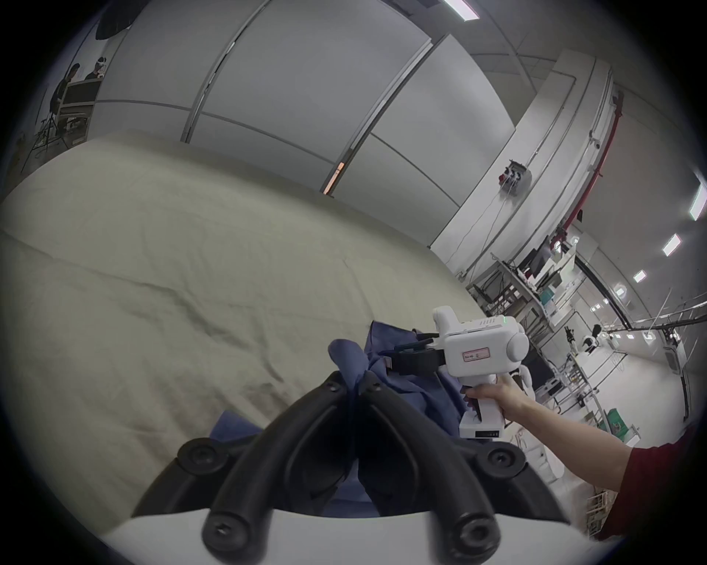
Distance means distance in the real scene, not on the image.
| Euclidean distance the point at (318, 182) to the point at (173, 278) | 1.3m |
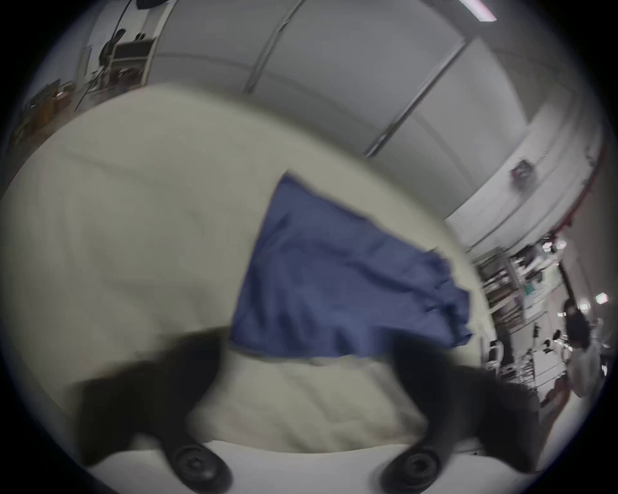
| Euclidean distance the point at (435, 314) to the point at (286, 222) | 0.4m |
